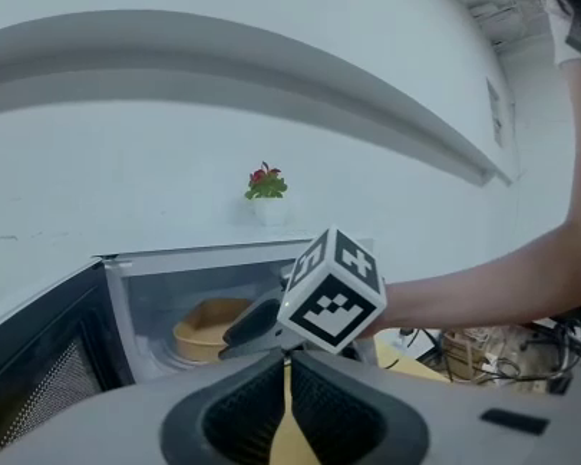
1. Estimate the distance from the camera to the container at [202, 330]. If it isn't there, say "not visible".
15.3 inches
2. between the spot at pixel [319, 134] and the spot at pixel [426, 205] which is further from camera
the spot at pixel [426, 205]
